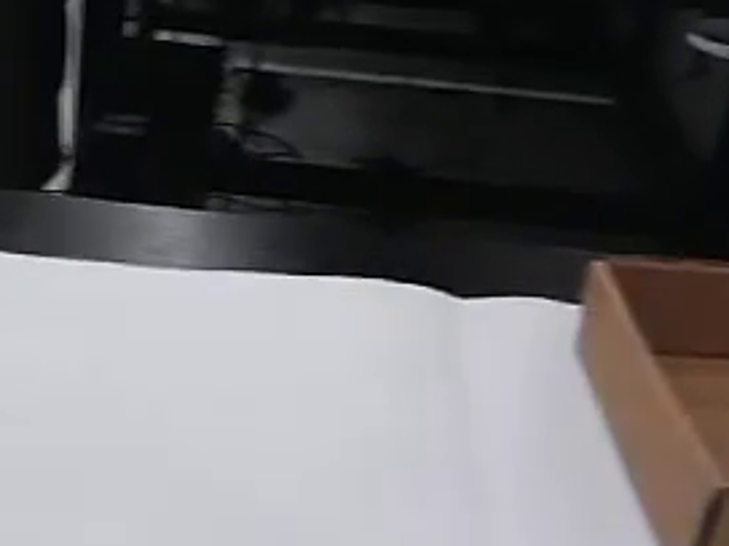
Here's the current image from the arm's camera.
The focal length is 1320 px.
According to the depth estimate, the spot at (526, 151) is 2.6m from the camera.
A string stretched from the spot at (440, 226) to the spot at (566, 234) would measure 0.2m.
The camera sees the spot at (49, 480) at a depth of 0.4m.
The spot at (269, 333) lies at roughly 0.5m from the camera.
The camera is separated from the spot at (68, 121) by 1.7m.
